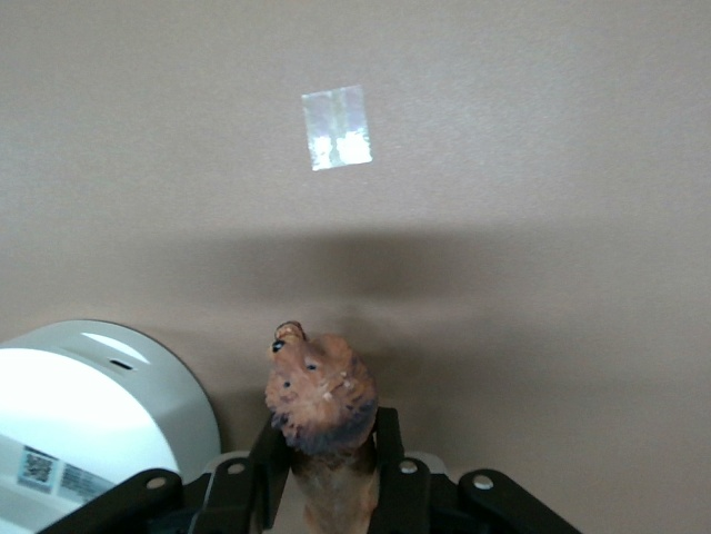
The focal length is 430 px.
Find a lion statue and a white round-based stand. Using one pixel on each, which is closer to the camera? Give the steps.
Lion statue: pixel (320, 403), depth ≈ 11.9 cm
White round-based stand: pixel (90, 413), depth ≈ 15.8 cm
Comparison: 11.9 < 15.8
Closer: lion statue
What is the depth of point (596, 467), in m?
0.19
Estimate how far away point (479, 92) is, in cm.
16.4
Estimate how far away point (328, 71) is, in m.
0.17
